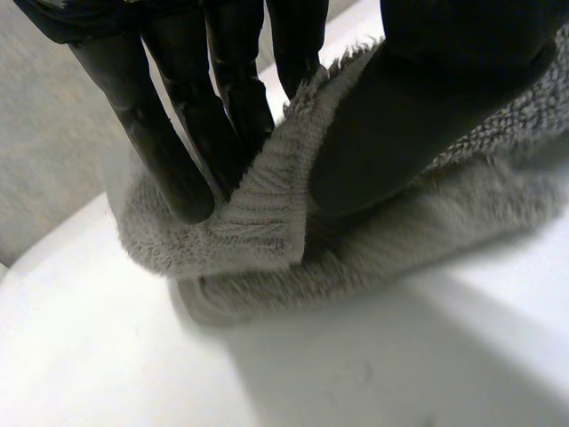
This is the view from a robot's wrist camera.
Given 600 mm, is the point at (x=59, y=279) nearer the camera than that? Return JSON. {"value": true}
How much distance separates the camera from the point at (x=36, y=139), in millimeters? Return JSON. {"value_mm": 525}
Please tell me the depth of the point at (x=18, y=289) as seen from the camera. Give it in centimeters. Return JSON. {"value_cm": 42.5}
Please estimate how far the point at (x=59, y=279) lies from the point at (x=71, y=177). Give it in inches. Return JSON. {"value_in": 10.2}
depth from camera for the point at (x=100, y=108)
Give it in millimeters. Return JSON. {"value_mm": 548}
